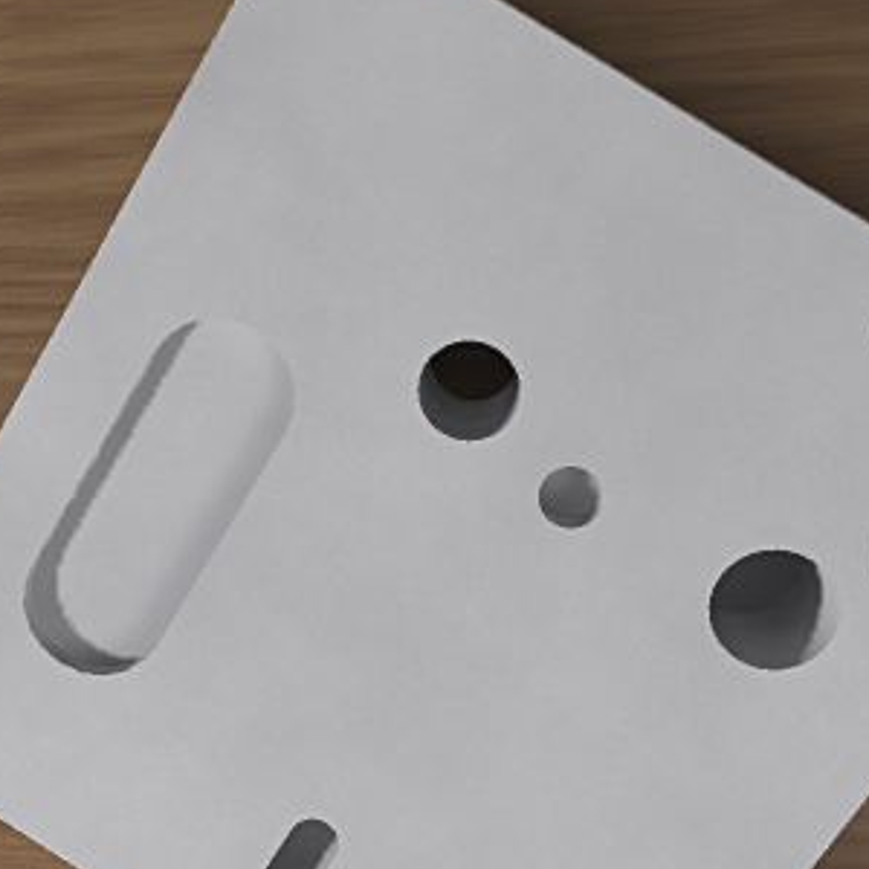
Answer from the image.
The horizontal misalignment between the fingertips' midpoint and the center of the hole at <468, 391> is 2.4 cm.
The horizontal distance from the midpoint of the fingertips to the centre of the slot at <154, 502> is 5.4 cm.
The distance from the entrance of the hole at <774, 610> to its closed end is 2.9 cm.
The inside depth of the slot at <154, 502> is 0.4 cm.
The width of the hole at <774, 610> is 2.4 cm.
